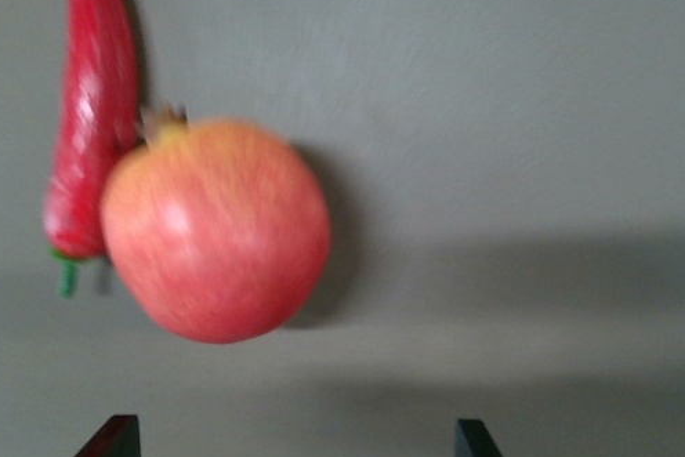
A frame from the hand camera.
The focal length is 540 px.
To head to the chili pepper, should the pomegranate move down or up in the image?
up
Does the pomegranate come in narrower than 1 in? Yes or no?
no
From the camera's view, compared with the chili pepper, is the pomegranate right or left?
right
